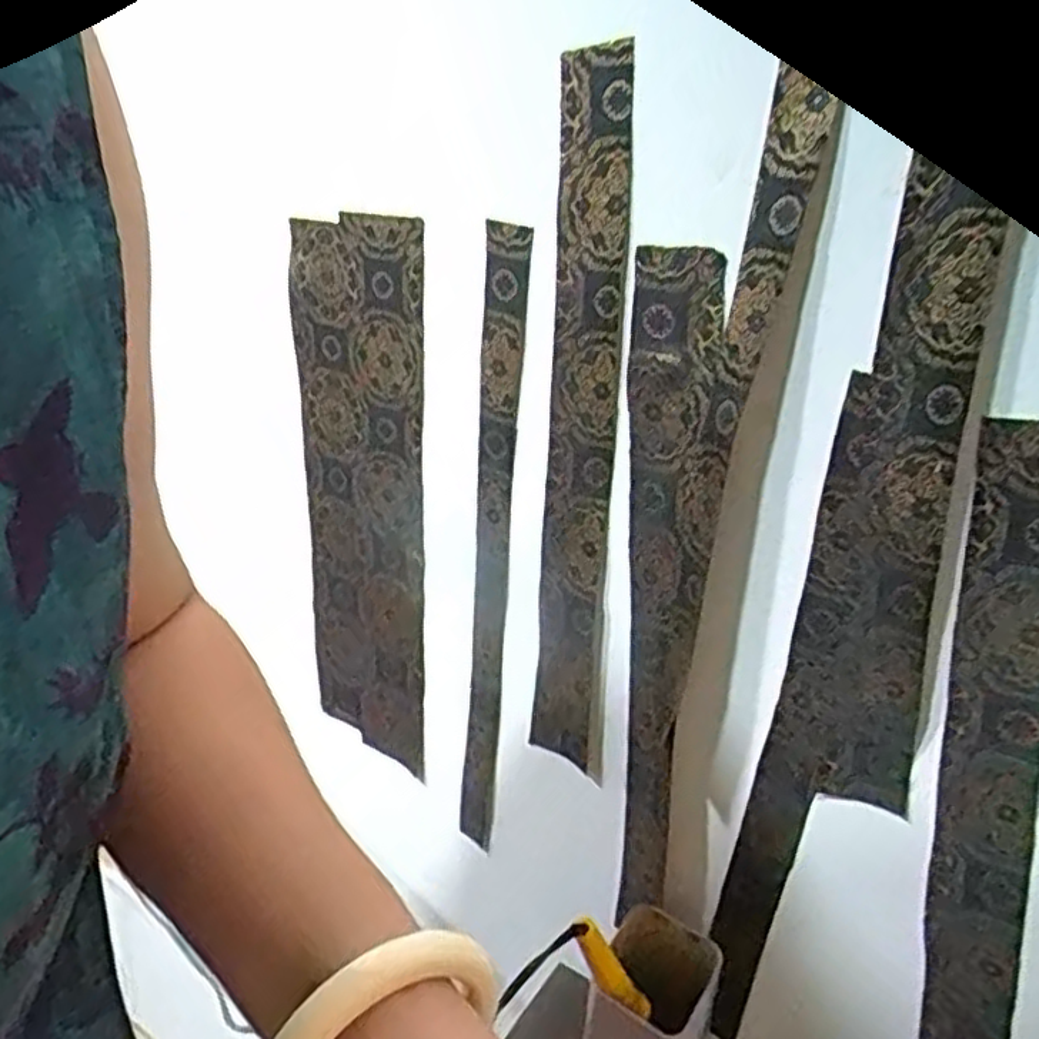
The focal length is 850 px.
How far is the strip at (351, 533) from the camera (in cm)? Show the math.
Endpoints: (366, 214), (366, 745)
Real size ≈ 36.6 cm
Size in the image = 745 - 214 = 531 px
Depth = focal length · real size / size in the image = 850 · 36.6 / 531 = 58.6 cm
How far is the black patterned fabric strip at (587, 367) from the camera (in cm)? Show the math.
Endpoints: (600, 44), (569, 761)
Real size ≈ 39.6 cm
Size in the image = √((600 - 569)² + (761 - 44)²) = 718 px
Depth = focal length · real size / size in the image = 850 · 39.6 / 718 = 46.9 cm
